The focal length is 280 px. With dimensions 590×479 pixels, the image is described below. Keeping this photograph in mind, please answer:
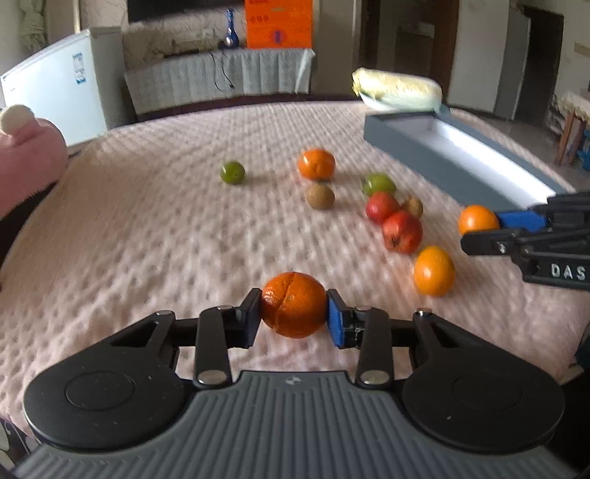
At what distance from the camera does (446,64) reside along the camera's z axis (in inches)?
80.61

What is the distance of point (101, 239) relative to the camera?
22.6 cm

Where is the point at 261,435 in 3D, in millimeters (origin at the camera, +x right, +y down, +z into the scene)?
(-6, 39, 42)

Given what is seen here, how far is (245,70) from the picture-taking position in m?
1.506

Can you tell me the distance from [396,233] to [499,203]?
0.134 meters

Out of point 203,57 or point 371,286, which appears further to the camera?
point 203,57

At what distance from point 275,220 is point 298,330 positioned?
0.135 m

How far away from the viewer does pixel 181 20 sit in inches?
57.87

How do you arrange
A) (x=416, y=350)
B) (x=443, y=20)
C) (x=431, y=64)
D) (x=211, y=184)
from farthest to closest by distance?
(x=431, y=64) → (x=443, y=20) → (x=211, y=184) → (x=416, y=350)

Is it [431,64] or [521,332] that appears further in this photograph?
[431,64]

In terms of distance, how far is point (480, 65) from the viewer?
2.000 meters

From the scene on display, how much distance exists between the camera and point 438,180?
0.293 metres

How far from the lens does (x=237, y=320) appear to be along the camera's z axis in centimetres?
10.8

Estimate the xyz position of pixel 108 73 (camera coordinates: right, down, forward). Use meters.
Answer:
(-1.196, -1.016, 1.249)

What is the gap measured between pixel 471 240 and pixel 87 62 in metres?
1.857

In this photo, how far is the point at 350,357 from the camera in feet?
0.501

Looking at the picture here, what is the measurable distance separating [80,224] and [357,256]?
0.968 feet

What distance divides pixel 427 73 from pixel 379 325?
3404 millimetres

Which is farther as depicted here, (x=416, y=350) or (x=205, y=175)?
(x=205, y=175)

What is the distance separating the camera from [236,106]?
5.460 ft

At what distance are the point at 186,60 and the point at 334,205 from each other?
1680 millimetres

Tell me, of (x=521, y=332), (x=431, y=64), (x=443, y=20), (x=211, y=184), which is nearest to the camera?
(x=521, y=332)

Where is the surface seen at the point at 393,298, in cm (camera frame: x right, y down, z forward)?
(7.1, 4.8, 18.6)
